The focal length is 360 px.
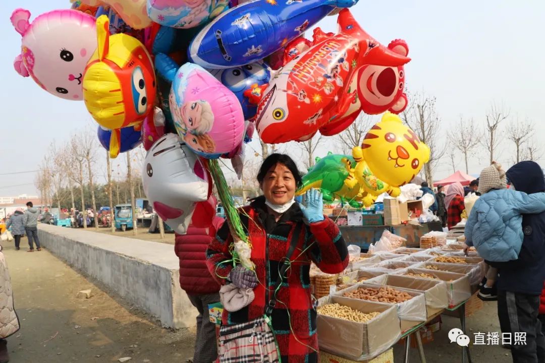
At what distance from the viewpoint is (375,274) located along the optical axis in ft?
12.7

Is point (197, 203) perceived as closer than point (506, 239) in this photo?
Yes

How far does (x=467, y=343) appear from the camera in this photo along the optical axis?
3424 millimetres

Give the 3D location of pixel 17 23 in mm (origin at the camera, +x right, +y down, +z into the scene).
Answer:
(-1308, -810, 1854)

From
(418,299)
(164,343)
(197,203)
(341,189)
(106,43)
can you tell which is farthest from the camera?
(164,343)

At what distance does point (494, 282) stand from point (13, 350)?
5.47 metres

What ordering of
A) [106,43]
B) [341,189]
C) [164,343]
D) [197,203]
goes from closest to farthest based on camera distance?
[106,43], [197,203], [341,189], [164,343]

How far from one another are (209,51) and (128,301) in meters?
5.14

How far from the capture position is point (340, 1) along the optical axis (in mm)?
1996

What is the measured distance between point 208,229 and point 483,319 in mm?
4157

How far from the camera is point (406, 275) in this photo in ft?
12.4

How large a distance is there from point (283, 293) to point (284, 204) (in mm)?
507

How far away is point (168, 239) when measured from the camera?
47.1 feet

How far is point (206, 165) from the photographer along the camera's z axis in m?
2.12

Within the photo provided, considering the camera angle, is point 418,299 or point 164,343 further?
point 164,343

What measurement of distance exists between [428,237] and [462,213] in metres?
2.36

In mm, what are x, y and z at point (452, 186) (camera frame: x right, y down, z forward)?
(3896, 104, 7797)

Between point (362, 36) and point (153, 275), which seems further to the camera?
point (153, 275)

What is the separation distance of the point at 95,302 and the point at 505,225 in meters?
6.15

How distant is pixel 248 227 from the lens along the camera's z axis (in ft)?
7.03

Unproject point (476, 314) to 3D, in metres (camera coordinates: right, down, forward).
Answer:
(2.87, 1.88, 5.07)

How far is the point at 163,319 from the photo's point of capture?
468 centimetres

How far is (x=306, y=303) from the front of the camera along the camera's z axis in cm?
207
